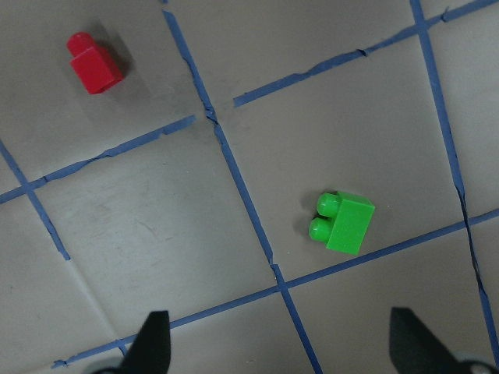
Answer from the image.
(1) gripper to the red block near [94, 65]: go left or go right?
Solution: left
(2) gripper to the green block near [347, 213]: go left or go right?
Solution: right
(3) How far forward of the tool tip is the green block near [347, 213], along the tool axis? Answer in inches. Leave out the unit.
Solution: 9.6
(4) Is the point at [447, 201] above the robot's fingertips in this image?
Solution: yes
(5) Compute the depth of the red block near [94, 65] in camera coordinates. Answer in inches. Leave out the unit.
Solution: 14.2
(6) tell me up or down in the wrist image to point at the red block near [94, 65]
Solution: up
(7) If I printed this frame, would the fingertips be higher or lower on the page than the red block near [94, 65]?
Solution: lower
